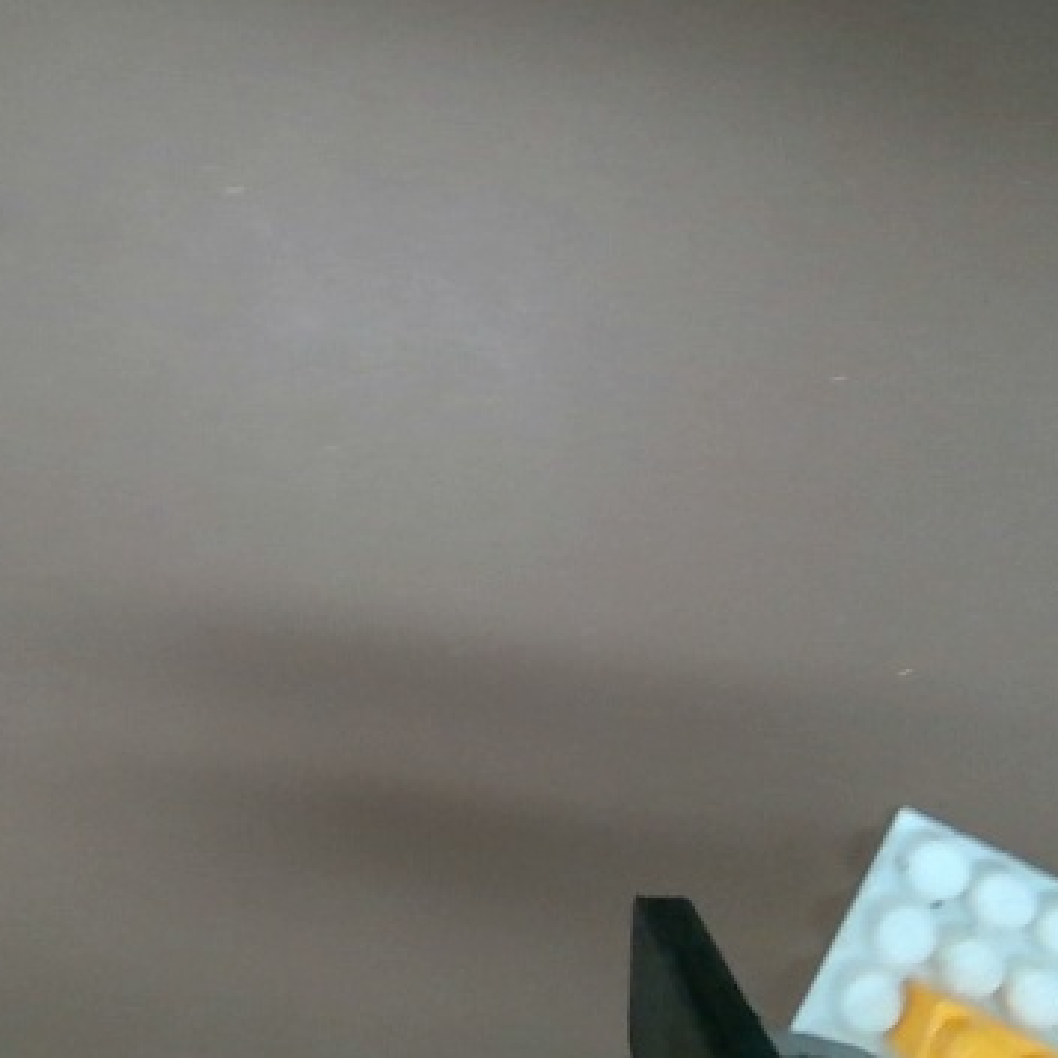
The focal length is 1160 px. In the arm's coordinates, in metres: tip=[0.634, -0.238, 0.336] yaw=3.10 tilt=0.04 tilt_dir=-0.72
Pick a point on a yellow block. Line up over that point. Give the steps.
Yellow block: at (985, 1041)
Spot straight below the gripper: (371, 575)
Gap right in the picture ≈ 0.248 m
Gap up in the picture ≈ -0.190 m
Picture right, in the arm's axes = (cos(yaw), sin(yaw)) = (cos(3.10), sin(3.10)) = (-0.999, 0.042)
Picture up, in the arm's axes = (-sin(yaw), cos(yaw)) = (-0.042, -0.999)
Move = gap right * picture right + gap up * picture up = 0.248 * (-0.999, 0.042) + (-0.190) * (-0.042, -0.999) = (-0.240, 0.200) m
Goal = tip + move = (0.634, -0.238) + (-0.240, 0.200) = (0.394, -0.038) m
Length of the move = sqrt((-0.240)^2 + 0.200^2) = 0.312 m
Lined up to begin with (within 0.02 m)? 0.312 >= 0.02, so no
